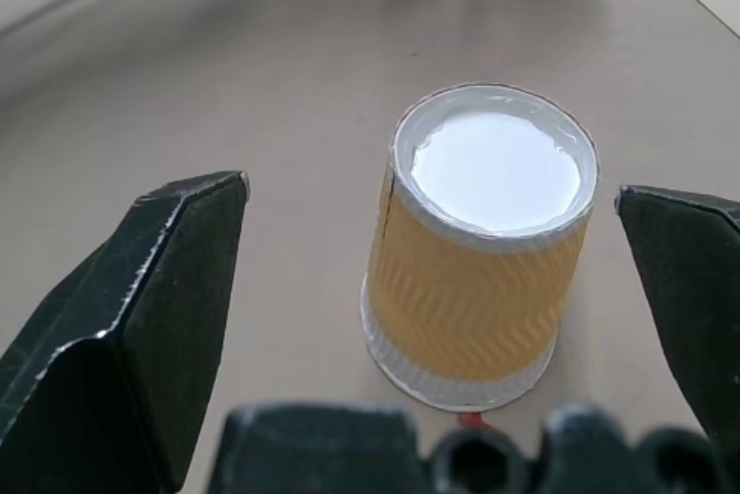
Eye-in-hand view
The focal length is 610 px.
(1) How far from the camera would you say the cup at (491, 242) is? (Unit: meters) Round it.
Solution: 0.15 meters.
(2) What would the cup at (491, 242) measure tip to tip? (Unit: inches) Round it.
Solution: 4 inches.
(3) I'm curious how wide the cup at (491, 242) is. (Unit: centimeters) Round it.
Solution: 6 centimeters.
